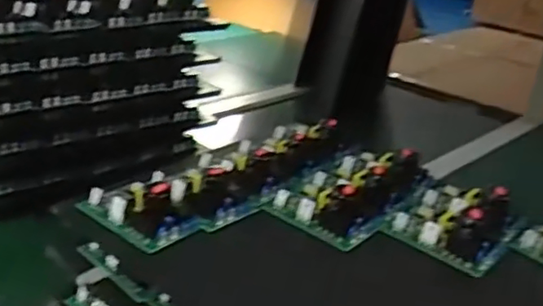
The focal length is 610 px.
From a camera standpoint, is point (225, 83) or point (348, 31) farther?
point (225, 83)

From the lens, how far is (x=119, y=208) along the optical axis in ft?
1.892

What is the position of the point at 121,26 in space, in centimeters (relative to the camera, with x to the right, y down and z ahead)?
(-20.8, -17.5, 84.6)

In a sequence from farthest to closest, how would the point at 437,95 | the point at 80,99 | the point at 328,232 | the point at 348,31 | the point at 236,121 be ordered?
the point at 437,95, the point at 236,121, the point at 348,31, the point at 80,99, the point at 328,232

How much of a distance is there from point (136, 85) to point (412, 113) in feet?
3.172

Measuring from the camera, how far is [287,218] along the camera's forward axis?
0.631 metres

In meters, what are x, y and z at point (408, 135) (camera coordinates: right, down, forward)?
(0.377, -0.049, 1.685)

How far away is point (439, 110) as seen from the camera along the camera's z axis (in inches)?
64.74

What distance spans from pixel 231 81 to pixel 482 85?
0.828 m

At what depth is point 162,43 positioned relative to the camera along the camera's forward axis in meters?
0.924

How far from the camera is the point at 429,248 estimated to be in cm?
60.4

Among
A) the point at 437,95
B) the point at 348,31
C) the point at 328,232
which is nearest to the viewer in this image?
the point at 328,232

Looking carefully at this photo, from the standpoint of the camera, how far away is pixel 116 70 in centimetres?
88.9

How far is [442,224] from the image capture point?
62.1 cm

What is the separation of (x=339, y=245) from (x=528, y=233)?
0.681 feet

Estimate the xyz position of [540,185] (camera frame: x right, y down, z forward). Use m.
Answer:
(0.456, 0.055, 1.037)

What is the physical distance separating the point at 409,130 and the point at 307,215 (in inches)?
44.56

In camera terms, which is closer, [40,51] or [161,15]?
[40,51]

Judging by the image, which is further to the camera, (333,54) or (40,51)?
(333,54)

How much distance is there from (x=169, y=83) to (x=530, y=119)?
32.68 inches

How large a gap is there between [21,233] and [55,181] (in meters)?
0.091

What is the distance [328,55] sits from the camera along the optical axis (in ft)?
4.277

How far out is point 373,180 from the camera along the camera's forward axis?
0.657 m
